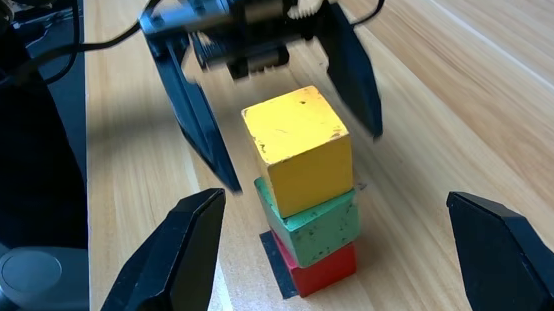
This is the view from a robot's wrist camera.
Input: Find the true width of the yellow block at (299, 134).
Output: About 4.0 cm
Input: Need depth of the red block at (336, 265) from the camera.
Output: About 23.1 cm
